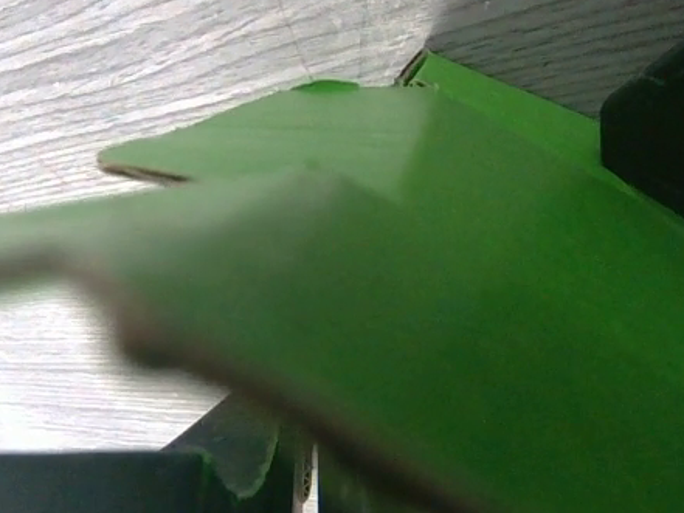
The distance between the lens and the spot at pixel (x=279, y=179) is 6 cm.
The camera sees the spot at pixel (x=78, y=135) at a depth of 17 cm.
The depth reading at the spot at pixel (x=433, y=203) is 7 cm.
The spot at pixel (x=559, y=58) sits 12 cm from the camera.
